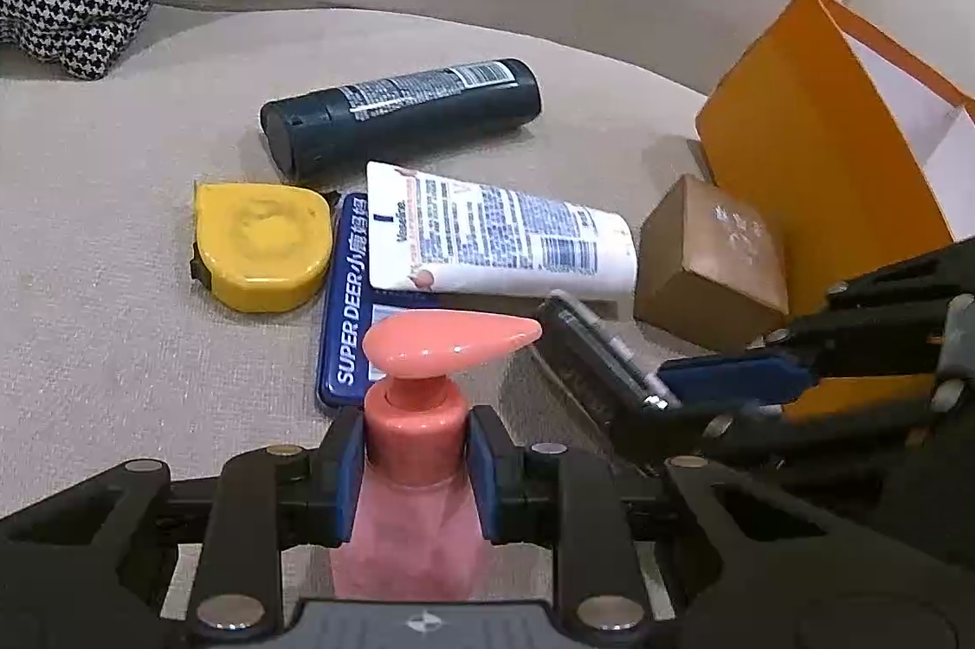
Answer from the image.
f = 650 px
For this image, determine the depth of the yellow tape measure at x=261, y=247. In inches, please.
8.7 in.
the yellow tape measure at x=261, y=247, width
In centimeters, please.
5.0 cm.
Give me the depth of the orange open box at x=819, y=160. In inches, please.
9.9 in.
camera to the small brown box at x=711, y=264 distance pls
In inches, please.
9.4 in.
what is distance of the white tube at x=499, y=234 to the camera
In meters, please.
0.240 m.
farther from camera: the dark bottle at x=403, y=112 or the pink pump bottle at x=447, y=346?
The dark bottle.
